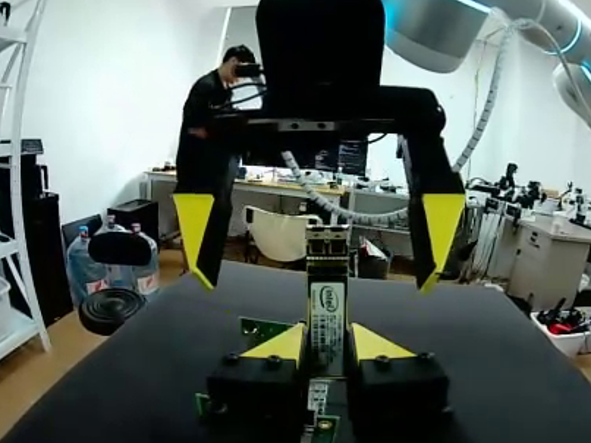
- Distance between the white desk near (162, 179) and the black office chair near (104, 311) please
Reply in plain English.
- They're about 178.1 cm apart.
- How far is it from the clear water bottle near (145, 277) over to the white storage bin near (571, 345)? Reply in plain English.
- Roughly 266.5 cm in a straight line.
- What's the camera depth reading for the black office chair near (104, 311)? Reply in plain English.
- The black office chair near (104, 311) sits about 92.7 cm away.
